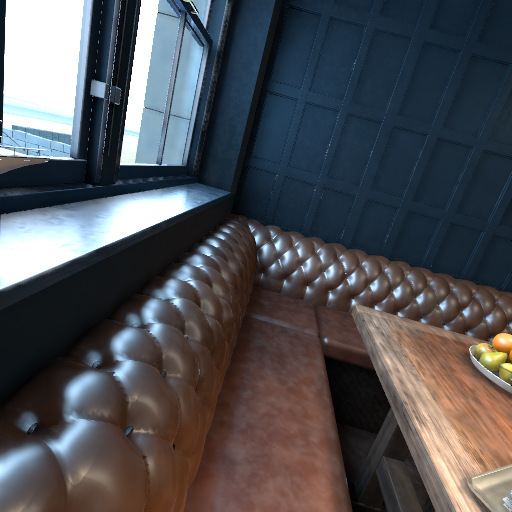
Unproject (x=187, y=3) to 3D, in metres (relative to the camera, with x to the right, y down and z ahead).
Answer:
(-0.250, -0.923, 1.153)

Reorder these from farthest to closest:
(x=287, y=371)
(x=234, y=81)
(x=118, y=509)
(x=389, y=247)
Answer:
(x=389, y=247) > (x=234, y=81) > (x=287, y=371) > (x=118, y=509)

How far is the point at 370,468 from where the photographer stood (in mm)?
1225

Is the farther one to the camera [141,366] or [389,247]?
[389,247]

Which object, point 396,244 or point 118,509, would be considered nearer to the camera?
point 118,509

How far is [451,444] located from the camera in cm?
68.9

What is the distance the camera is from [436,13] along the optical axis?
1.72 metres

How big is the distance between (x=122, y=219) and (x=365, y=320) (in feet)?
3.07

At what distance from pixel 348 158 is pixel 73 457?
1963 mm

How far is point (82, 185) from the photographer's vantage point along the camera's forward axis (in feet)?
2.71

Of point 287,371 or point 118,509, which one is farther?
point 287,371

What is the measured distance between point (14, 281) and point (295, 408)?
2.986ft

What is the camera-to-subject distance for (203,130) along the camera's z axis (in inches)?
66.54

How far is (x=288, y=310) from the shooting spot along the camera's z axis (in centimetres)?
174.1

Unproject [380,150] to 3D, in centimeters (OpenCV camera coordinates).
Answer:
(75.7, -64.1, 191.8)

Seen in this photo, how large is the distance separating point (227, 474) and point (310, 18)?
216.7 cm

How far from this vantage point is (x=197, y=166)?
5.803ft

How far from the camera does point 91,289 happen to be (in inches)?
23.05

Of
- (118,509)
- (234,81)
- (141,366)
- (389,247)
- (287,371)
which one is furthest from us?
(389,247)

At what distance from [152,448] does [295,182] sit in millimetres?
1777

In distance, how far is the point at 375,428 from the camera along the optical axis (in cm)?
172.3

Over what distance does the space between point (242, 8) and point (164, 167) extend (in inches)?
36.86

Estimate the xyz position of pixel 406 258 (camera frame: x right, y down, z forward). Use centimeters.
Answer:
(99.8, 1.7, 209.3)
